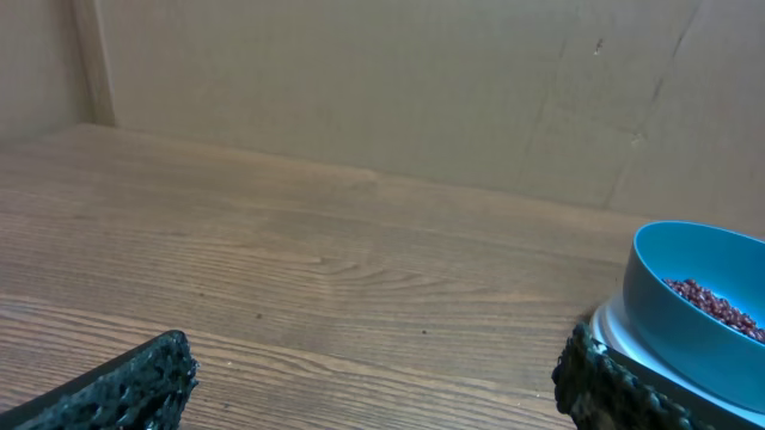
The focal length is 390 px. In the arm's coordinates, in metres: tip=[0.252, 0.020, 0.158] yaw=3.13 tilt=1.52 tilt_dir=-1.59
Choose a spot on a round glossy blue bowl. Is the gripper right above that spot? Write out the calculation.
Round glossy blue bowl: pixel (702, 252)
Spot straight below the gripper: below the image
Offset right in the image ≈ 0.303 m
Offset up in the image ≈ 0.223 m
Image right, in the arm's axes = (cos(yaw), sin(yaw)) = (cos(3.13), sin(3.13)) = (-1.000, 0.012)
Image up, in the arm's axes = (-sin(yaw), cos(yaw)) = (-0.012, -1.000)
Move = offset right × image right + offset up × image up = 0.303 × (-1.000, 0.012) + 0.223 × (-0.012, -1.000) = (-0.306, -0.219) m
Target = tip + move = (0.252, 0.020) + (-0.306, -0.219) = (-0.054, -0.199) m
Length of the move = √((-0.306)² + (-0.219)²) = 0.376 m
Lined up (within 0.02 m)? 0.376 ≥ 0.02, so no
